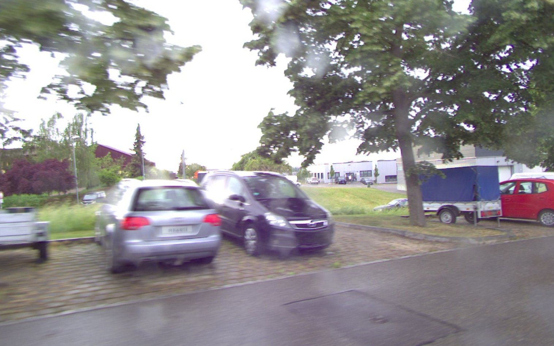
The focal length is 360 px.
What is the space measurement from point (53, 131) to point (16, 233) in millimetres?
46944

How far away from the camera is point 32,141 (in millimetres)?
42531

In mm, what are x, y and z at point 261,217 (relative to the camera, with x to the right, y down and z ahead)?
(-284, 786, 6615)

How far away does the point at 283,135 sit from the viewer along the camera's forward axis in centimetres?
1105

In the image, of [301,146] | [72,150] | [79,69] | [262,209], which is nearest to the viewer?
[79,69]

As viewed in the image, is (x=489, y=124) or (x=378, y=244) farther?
(x=489, y=124)

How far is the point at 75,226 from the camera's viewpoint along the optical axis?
9.86m

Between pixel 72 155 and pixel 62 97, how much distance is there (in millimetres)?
41917

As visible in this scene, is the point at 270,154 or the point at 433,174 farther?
the point at 433,174

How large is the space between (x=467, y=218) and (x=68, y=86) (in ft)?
41.1

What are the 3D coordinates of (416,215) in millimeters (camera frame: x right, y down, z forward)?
(4095, 1218, 10942)

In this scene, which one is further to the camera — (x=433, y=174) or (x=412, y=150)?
(x=433, y=174)

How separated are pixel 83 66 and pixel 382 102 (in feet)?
34.3

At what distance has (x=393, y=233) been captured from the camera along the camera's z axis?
9.51 meters

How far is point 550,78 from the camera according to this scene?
29.3ft

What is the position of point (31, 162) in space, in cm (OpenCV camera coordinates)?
(-2544, -103, 3575)

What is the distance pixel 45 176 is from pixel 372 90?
37899 millimetres

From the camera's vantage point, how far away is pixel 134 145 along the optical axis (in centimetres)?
7133

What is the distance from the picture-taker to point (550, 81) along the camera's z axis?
9.07 metres

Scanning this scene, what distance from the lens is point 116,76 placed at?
4.81 metres

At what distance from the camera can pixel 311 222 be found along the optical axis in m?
6.74

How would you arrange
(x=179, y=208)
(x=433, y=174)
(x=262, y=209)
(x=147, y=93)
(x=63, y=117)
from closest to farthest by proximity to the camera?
(x=179, y=208) < (x=147, y=93) < (x=262, y=209) < (x=433, y=174) < (x=63, y=117)

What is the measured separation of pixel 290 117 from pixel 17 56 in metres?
7.99
